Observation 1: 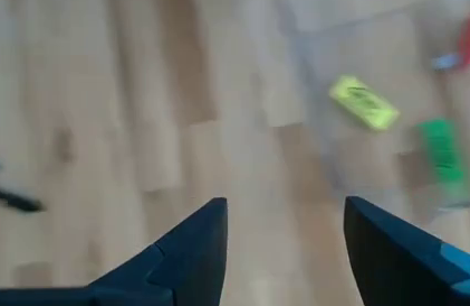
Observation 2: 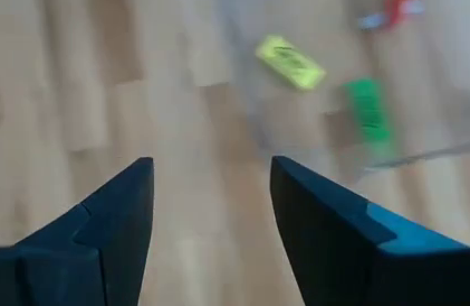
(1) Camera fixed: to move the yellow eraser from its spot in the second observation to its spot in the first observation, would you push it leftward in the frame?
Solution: no
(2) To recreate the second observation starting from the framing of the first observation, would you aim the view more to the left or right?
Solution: right
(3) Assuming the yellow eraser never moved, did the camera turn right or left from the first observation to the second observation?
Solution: right
